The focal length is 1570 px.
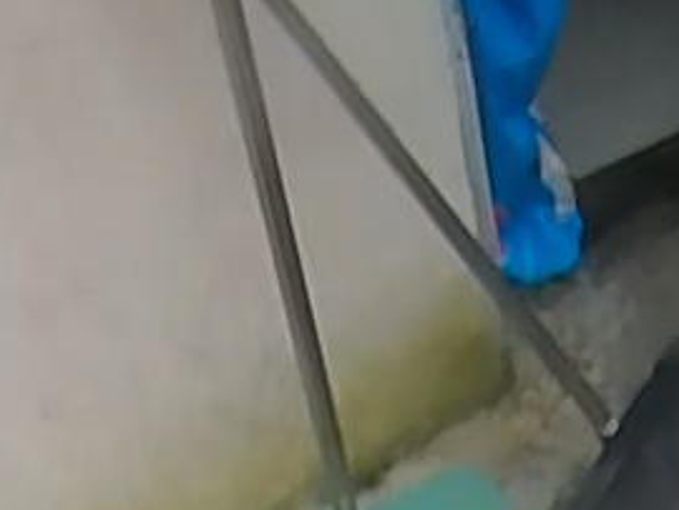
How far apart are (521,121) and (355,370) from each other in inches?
11.94

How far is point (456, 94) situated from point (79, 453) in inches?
15.42

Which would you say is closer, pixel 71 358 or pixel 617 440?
pixel 71 358

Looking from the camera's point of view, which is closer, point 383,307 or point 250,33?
point 250,33

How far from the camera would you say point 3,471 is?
1184mm

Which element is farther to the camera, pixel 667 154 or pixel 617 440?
pixel 667 154

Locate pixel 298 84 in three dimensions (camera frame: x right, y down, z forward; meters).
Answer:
(-0.029, -0.118, 1.085)

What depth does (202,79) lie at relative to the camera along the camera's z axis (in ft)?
3.482

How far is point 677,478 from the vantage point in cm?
134.9

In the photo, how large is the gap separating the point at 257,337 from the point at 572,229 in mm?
465

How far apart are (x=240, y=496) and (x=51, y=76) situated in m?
0.395

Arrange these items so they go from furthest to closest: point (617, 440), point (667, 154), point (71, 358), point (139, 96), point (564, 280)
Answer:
point (667, 154) > point (564, 280) > point (617, 440) > point (71, 358) > point (139, 96)

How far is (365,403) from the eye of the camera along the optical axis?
4.569ft

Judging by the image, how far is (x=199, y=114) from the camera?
3.543 ft

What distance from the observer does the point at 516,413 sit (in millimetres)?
1410

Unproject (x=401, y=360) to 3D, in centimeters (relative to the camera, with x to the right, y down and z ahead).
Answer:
(5.3, 8.9, 134.1)

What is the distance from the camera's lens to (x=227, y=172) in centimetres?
112.2

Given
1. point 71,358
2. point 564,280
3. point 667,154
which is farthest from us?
point 667,154

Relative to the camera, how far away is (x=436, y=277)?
123.0 centimetres

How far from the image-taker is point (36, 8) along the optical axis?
1047 mm

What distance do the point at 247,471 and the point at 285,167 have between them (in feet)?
0.845

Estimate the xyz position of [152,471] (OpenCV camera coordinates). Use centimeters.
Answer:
(-14.0, 16.2, 122.9)

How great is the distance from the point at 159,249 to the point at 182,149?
82 mm
